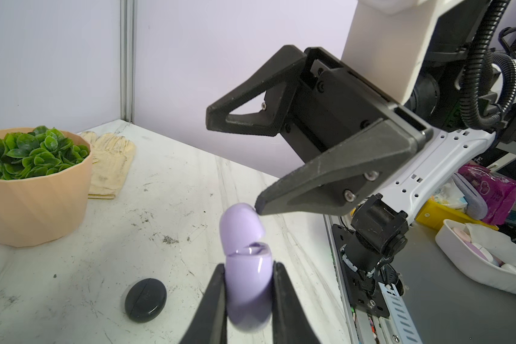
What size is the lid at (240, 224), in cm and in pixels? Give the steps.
Physical span ≈ 1.9 cm
Opposite edges: (220, 235), (258, 216)
Span in pixels = √((258 − 220)² + (235 − 216)²) = 42 px
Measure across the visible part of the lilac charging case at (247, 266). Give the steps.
Physical span ≈ 2.0 cm
Opposite edges: (225, 269), (272, 264)
Span in pixels = √((272 − 225)² + (269 − 264)²) = 47 px
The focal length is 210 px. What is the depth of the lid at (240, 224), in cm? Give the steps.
Depth = focal length × physical span ÷ span in pixels = 210 × 1.9 ÷ 42 = 9.5 cm
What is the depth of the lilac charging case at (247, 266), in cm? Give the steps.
Depth = focal length × physical span ÷ span in pixels = 210 × 2.0 ÷ 47 = 8.9 cm
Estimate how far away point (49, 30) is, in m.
0.444
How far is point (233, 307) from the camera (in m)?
0.079
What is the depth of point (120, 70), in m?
0.667
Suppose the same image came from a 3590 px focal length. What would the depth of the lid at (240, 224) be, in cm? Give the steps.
Depth = focal length × physical span ÷ span in pixels = 3590 × 1.9 ÷ 42 = 162.4 cm
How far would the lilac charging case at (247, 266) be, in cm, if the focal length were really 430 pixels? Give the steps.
Depth = focal length × physical span ÷ span in pixels = 430 × 2.0 ÷ 47 = 18.3 cm
